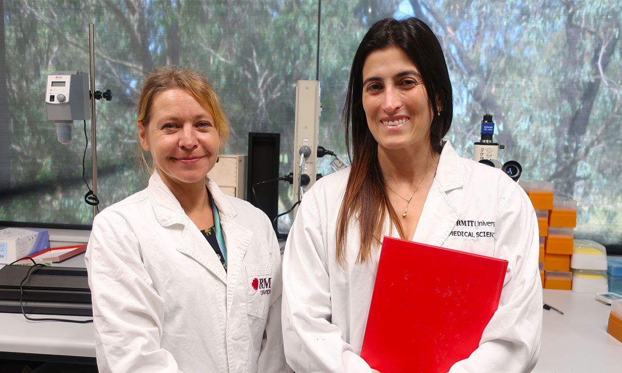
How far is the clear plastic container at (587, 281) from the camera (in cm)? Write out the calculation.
Edges: (571, 281), (608, 282)
True span ≈ 16.8 cm
Span in pixels = sqrt((608 - 571)^2 + (282 - 281)^2) = 37 px
Focal length ≈ 410 px
Distance from the camera = focal length * true span / span in pixels = 410 * 16.8 / 37 = 186.2 cm
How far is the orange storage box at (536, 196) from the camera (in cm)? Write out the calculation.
Edges: (518, 183), (553, 183)
True span ≈ 16.1 cm
Span in pixels = 553 - 518 = 35 px
Distance from the camera = focal length * true span / span in pixels = 410 * 16.1 / 35 = 188.6 cm
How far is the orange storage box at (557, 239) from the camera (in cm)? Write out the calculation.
Edges: (545, 240), (573, 240)
True span ≈ 13.0 cm
Span in pixels = 573 - 545 = 28 px
Distance from the camera = focal length * true span / span in pixels = 410 * 13.0 / 28 = 190.4 cm
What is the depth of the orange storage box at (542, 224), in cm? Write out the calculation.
Edges: (541, 209), (541, 236)
True span ≈ 12.3 cm
Span in pixels = 236 - 209 = 27 px
Distance from the camera = focal length * true span / span in pixels = 410 * 12.3 / 27 = 186.8 cm
